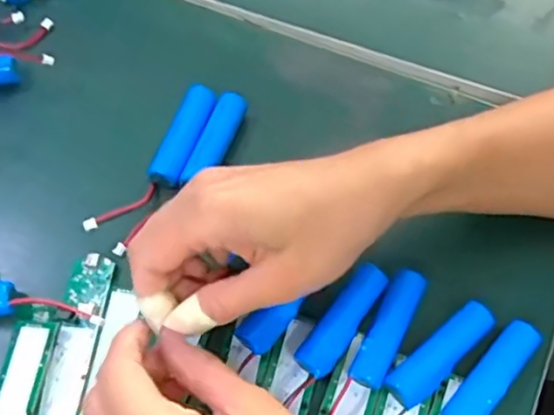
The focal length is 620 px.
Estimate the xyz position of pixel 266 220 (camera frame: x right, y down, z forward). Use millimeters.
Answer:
(-4, 6, 273)

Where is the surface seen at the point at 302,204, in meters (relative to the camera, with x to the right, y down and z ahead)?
(0.012, -0.001, 0.276)

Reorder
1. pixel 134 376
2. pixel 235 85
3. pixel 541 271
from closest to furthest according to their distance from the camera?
pixel 134 376
pixel 541 271
pixel 235 85

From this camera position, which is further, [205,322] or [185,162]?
[185,162]

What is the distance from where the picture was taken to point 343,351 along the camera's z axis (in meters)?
0.326

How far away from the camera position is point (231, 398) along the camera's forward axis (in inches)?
10.36

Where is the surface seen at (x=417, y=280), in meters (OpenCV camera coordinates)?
(0.077, 0.040, 0.338)

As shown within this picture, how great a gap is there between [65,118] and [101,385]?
0.212 meters

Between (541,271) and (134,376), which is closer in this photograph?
(134,376)

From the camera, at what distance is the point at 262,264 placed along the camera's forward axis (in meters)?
0.281

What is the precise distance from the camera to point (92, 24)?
1.460 ft

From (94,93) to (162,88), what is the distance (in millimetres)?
44

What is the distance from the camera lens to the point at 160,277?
0.960ft

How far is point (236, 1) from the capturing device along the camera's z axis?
461 millimetres

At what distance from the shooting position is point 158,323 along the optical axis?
11.79 inches

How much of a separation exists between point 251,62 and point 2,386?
9.62 inches

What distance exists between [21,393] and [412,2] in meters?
0.360

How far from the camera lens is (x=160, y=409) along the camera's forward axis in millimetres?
231

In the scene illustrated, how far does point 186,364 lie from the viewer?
0.919ft

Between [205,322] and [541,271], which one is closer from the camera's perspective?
[205,322]

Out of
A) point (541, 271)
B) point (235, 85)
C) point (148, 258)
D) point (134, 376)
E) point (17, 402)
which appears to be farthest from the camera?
point (235, 85)

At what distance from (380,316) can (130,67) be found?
0.236 metres

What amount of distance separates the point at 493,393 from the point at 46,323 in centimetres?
23.9
